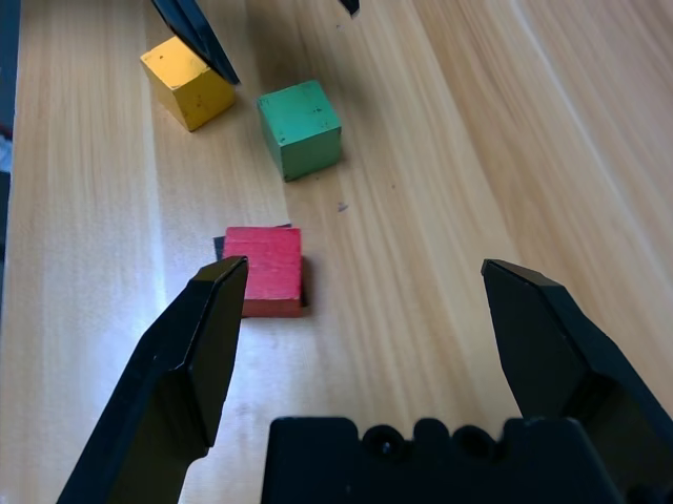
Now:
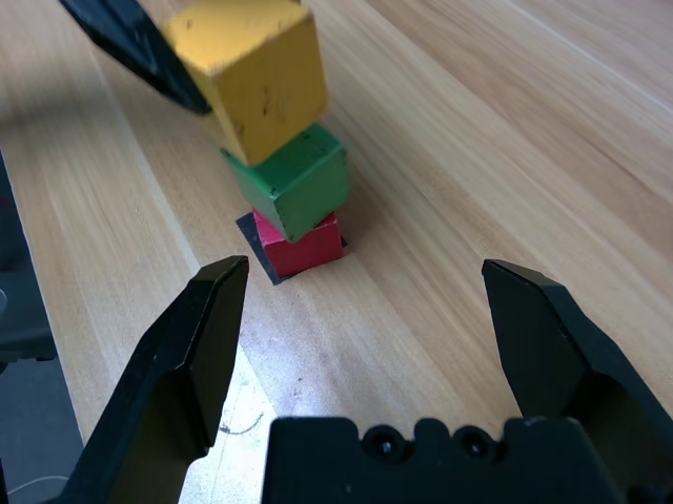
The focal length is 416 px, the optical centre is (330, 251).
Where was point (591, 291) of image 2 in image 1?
hidden
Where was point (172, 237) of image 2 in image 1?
[149, 232]
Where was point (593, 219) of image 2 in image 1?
hidden
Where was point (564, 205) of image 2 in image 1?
hidden
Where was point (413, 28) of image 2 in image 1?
[462, 99]
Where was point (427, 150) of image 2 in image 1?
[419, 237]
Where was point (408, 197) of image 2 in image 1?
[382, 279]
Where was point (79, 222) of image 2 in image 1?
[67, 179]
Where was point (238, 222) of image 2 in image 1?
[214, 240]
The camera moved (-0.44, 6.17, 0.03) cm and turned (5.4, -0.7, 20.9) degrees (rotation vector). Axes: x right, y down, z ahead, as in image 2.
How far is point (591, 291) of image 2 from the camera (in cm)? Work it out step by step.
Match in image 1: hidden, so can't triangulate
Depth: about 21.8 cm
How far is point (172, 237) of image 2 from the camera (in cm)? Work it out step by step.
Match in image 1: (149, 232)
Lens distortion: small
With the camera's turn undone = (149, 232) rotated by (-5.4, 0.7, -20.9) degrees = (166, 335)
Shift in y = 335 - 237 = 98 px
Pixels from centre = 335 - 251 = 84 px
Depth = (focal length * move down - pixels from centre * move ahead) / shift = (416 * 6.17 - 84 * 0.03) / 98 = (2566.72 - 2.52) / 98 = 2564.2 / 98 = 26.2 cm
